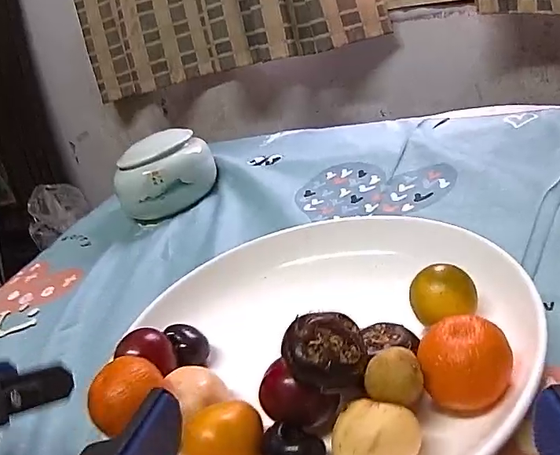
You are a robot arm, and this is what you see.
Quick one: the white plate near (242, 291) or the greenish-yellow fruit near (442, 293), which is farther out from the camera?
the white plate
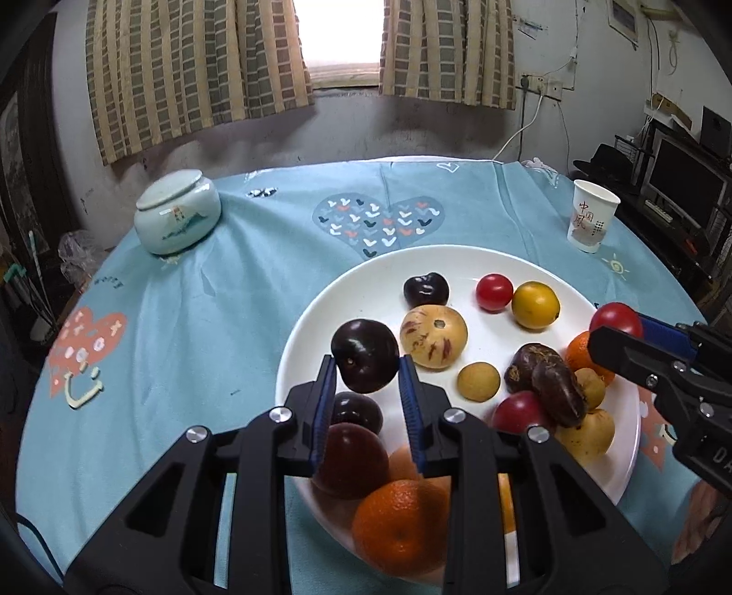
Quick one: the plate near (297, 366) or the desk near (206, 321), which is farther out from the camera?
the desk
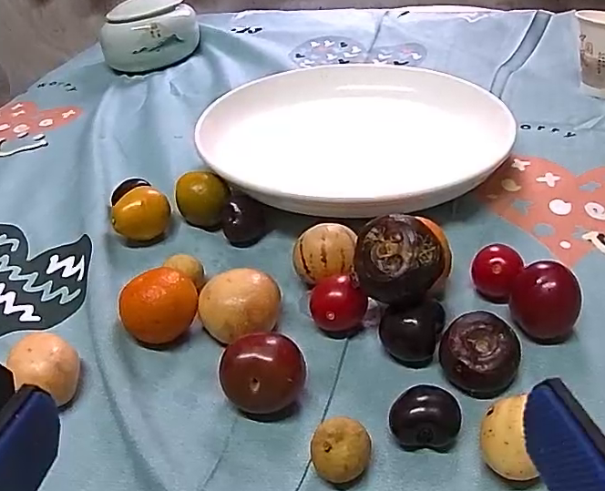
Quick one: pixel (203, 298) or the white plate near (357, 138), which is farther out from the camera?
the white plate near (357, 138)
